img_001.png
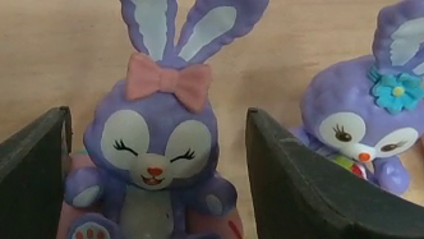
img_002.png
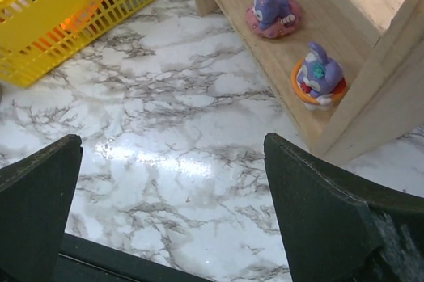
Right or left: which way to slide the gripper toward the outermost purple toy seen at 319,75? Right.
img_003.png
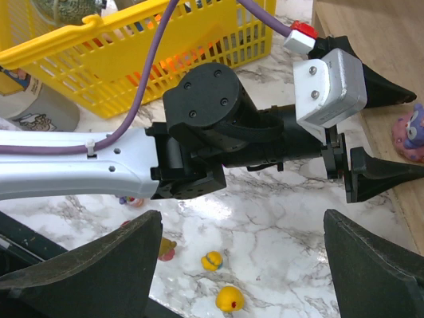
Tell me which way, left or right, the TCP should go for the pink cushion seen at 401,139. Right.
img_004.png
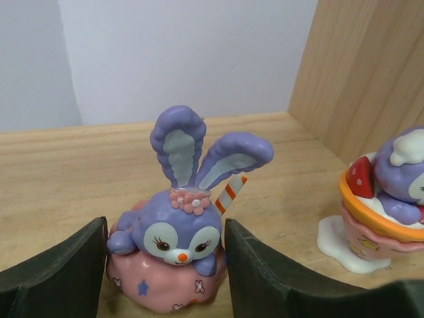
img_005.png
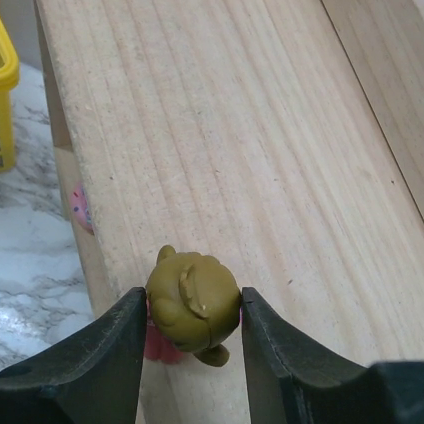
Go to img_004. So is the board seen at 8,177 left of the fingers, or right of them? Left.
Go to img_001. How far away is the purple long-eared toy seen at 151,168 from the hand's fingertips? Approximately 2.7 cm.
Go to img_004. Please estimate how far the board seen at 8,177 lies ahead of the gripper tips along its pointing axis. Approximately 5.5 cm.
